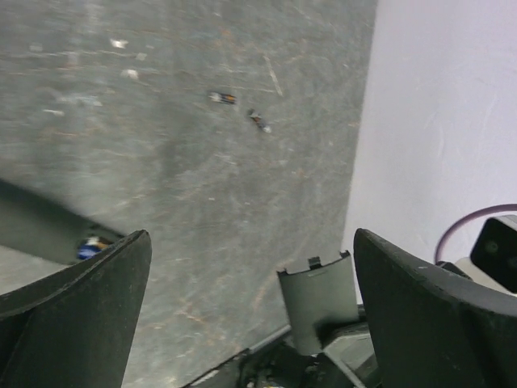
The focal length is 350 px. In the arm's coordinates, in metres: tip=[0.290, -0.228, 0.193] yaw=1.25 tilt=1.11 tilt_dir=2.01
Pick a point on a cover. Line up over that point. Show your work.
Cover: pixel (318, 295)
Spot straight below the gripper: (45, 191)
Gap right in the picture ≈ 0.038 m
Gap up in the picture ≈ -0.039 m
Picture right, in the arm's axes = (cos(yaw), sin(yaw)) = (cos(1.25), sin(1.25)) = (0.315, 0.949)
Picture up, in the arm's axes = (-sin(yaw), cos(yaw)) = (-0.949, 0.315)
Move = gap right × picture right + gap up × picture up = 0.038 × (0.315, 0.949) + (-0.039) × (-0.949, 0.315) = (0.049, 0.024) m
New position = tip + move = (0.290, -0.228) + (0.049, 0.024) = (0.339, -0.204) m
Distance to move = √(0.049² + 0.024²) = 0.055 m
Already lined up (within 0.02 m)? 0.055 ≥ 0.02, so no
